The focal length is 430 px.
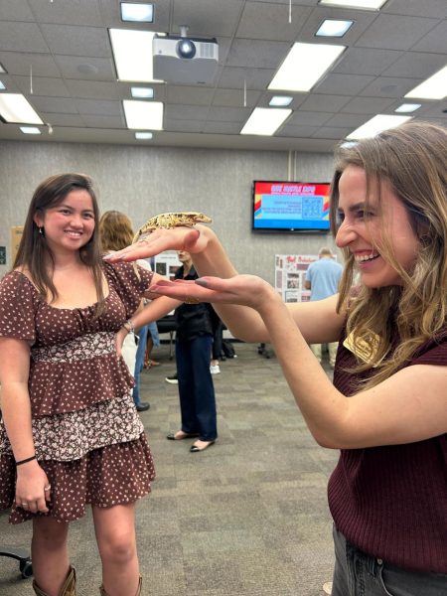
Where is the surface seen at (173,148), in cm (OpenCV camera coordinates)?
(-89, -266, 772)

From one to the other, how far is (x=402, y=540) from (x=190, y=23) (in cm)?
407

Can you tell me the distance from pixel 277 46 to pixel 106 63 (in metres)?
1.72

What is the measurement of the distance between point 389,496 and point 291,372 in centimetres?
31

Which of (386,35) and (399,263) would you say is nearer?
(399,263)

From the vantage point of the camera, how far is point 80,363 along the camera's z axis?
4.39ft

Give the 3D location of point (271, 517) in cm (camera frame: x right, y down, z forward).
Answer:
(27, 122, 242)

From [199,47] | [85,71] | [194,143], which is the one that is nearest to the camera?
[199,47]

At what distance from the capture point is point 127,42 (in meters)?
4.02

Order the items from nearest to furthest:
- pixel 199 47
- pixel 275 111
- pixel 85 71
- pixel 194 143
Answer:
pixel 199 47
pixel 85 71
pixel 275 111
pixel 194 143

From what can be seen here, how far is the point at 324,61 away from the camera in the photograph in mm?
4379

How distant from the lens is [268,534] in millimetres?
2260

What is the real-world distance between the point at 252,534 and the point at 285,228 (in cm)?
628

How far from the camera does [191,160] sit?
7785 millimetres

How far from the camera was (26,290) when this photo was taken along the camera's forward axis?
4.30 feet

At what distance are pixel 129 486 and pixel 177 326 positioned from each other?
6.90 ft

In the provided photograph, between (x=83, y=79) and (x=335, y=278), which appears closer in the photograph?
(x=83, y=79)

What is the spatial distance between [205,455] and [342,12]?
3636mm

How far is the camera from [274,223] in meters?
7.90

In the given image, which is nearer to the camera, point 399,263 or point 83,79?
point 399,263

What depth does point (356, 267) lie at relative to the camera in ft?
3.13

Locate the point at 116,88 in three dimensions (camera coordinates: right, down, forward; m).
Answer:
(-1.24, -2.43, 5.04)

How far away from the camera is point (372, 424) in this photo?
25.8 inches
